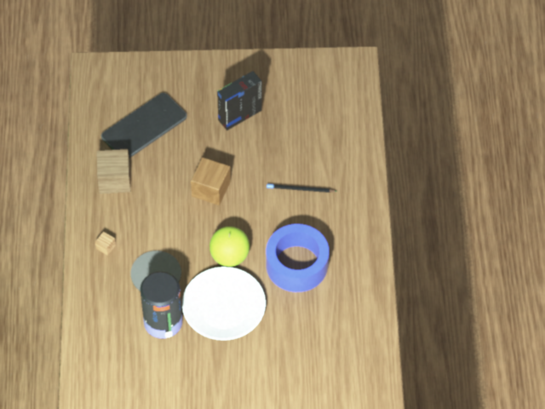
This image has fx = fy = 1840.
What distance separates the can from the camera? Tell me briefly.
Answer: 10.0 feet or so.
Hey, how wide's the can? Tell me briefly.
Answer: Something like 0.2 feet.
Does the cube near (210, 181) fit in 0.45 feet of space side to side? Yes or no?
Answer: yes
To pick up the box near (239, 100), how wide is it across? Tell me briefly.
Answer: About 0.3 feet, judging by the image.
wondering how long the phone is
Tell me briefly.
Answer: It comes to about 0.5 feet.
